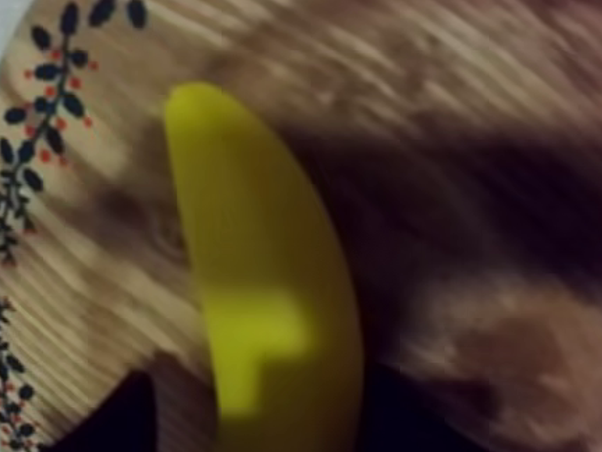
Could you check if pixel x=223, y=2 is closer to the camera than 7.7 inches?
yes
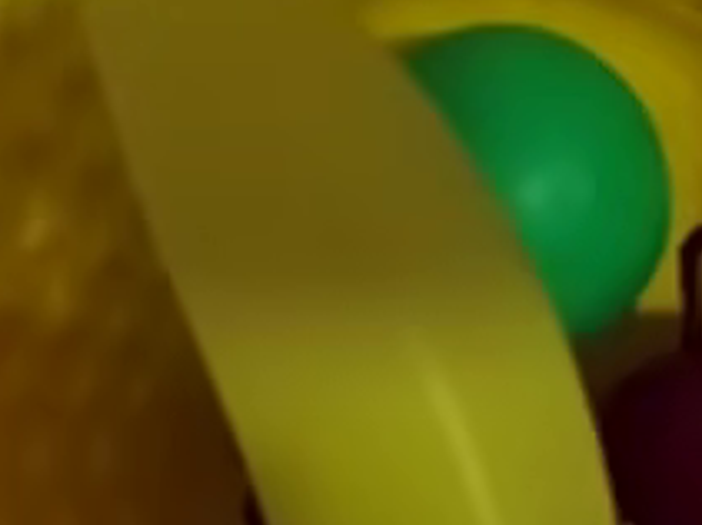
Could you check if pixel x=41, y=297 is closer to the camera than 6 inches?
no
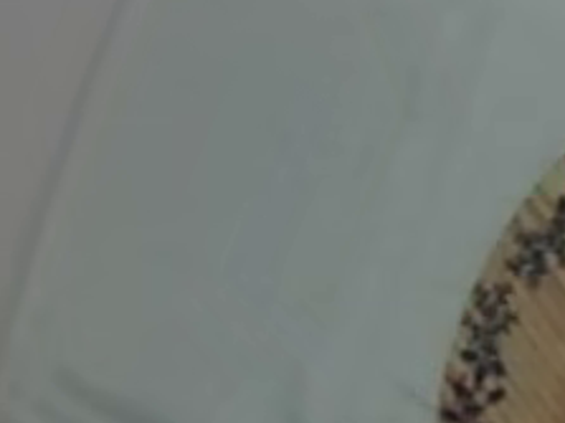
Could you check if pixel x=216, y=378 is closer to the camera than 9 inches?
no
